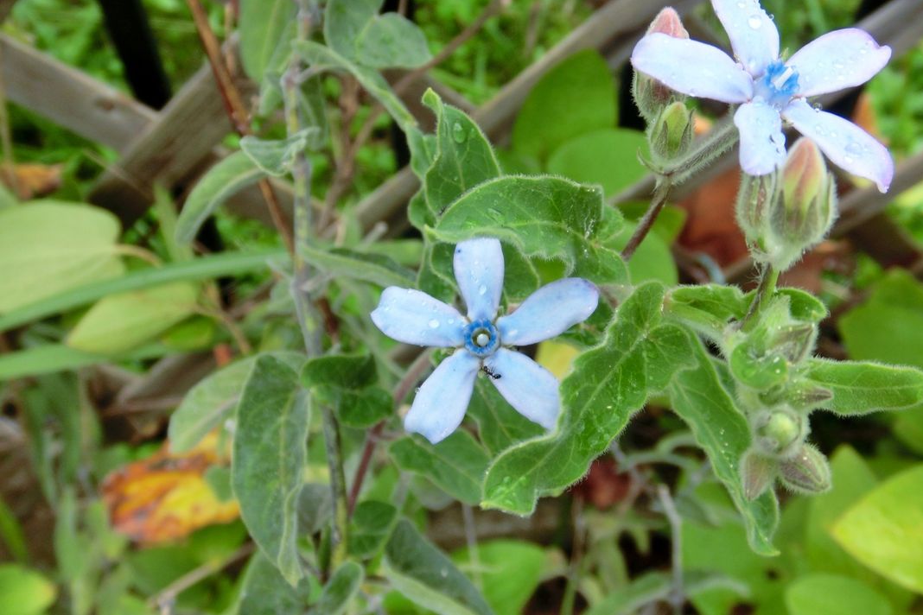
Estimate the cluster of buds at pixel column 779, row 402's real width, not how big it looks in the image. Measure in cm. Return JSON.

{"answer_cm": 1.2}

How far off is the cluster of buds at pixel column 779, row 402 from the green leaf at pixel column 592, row 405? Measure in cm. Return JSON.

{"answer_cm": 2.7}

How much length does the pale blue flower at pixel column 773, row 85 have? Measure in cm. Return JSON.

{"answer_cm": 3.6}

